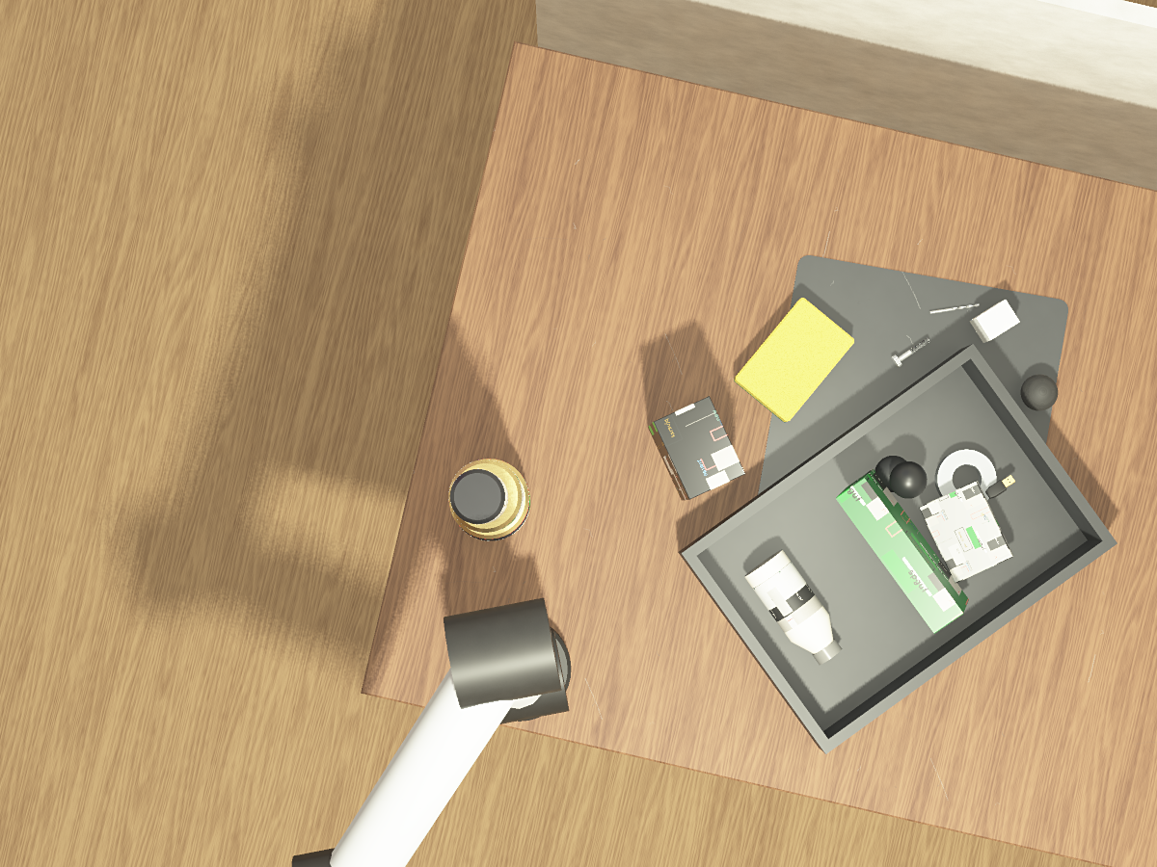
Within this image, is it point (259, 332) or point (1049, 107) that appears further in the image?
point (259, 332)

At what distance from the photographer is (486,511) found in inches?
89.12

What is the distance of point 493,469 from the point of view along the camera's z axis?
2399mm

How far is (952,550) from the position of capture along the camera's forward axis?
2527mm

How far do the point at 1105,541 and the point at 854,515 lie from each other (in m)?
0.272

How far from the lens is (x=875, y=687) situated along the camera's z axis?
2.570 metres

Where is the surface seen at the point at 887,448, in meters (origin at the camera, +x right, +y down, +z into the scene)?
(0.335, 0.016, 2.579)

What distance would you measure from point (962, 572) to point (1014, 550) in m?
0.086

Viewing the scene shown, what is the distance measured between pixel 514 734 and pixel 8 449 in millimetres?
833

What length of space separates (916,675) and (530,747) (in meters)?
1.014

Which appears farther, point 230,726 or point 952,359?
point 230,726

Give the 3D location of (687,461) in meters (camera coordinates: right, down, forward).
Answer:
(0.111, 0.029, 2.420)

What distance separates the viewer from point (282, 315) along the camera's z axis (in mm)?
3418

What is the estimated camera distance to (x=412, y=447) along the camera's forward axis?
11.197 ft

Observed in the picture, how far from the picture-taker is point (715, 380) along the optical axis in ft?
8.479

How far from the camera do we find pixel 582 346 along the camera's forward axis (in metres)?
2.585

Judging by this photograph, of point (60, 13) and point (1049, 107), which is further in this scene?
point (60, 13)
